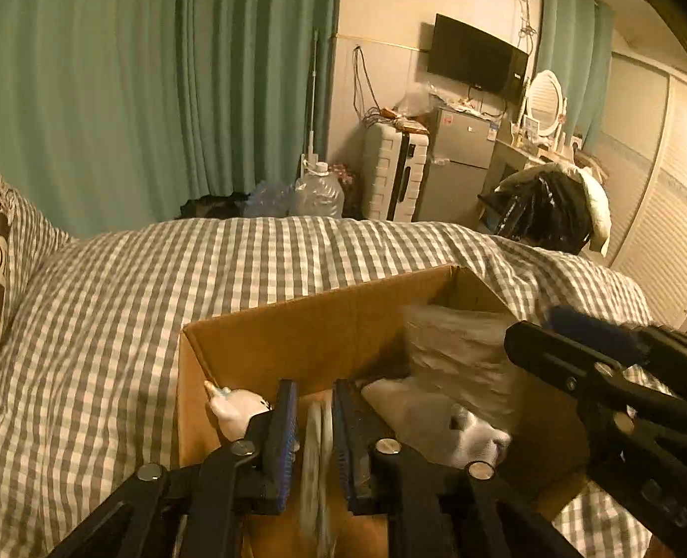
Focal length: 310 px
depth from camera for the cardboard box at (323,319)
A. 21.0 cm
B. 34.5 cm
A. 21.0 cm
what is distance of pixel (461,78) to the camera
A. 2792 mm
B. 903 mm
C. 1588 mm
C. 1588 mm
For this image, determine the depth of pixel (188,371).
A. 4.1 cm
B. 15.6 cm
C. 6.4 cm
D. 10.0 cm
B. 15.6 cm
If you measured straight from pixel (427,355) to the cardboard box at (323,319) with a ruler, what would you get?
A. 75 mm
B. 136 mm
A. 75 mm
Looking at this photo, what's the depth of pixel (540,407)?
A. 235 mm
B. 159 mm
B. 159 mm
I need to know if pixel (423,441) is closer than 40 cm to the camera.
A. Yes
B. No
A. Yes
